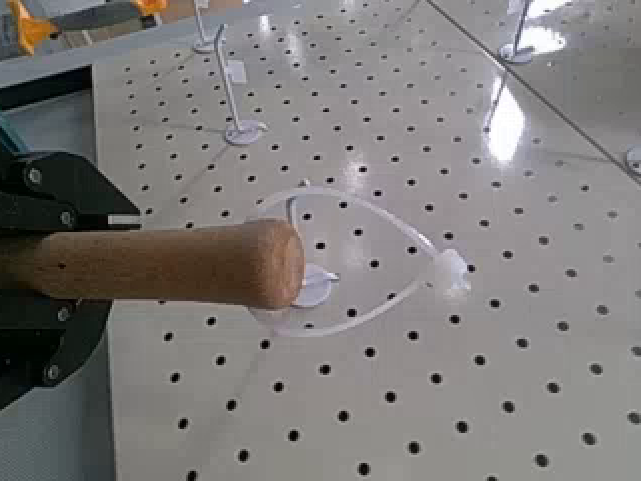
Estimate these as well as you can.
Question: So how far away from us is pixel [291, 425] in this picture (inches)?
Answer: 9.5 inches or so.

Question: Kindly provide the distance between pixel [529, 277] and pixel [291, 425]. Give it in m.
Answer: 0.179 metres or so.

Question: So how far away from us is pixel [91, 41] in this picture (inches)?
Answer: I'd estimate 17.4 inches.

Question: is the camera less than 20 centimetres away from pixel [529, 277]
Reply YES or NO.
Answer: NO.

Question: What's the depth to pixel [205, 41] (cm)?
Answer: The camera is 49.7 centimetres from pixel [205, 41].

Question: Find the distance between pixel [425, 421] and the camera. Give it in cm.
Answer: Estimated at 23.7 centimetres.

